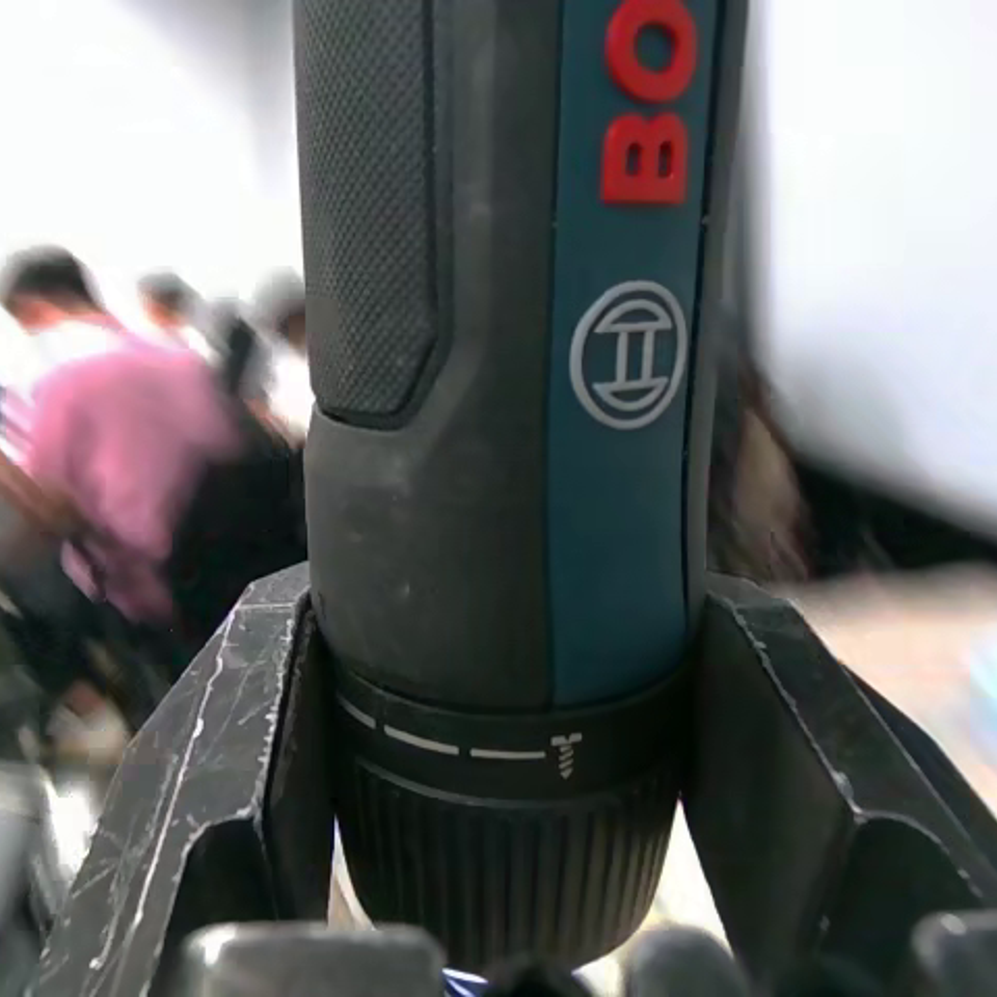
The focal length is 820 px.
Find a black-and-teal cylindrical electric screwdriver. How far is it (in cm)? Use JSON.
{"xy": [514, 160], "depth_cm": 5.7}
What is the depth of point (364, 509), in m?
0.07
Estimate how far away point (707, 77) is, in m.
0.06
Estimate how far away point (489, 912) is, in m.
0.08
